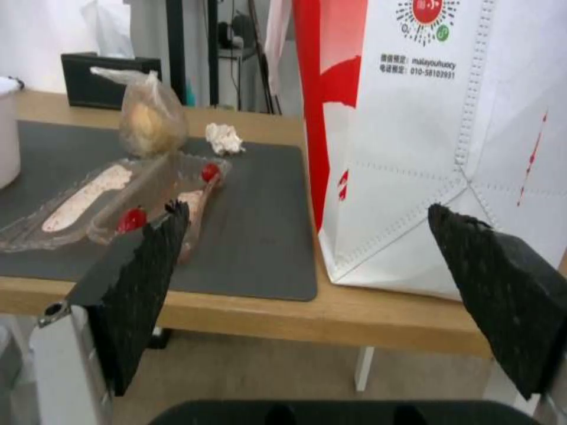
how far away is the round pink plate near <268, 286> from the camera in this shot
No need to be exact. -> No round pink plate in view, so I can't say.
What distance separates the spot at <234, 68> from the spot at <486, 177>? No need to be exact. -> 1.96 metres
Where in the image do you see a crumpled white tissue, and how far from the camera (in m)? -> <223, 139>, 0.56 metres
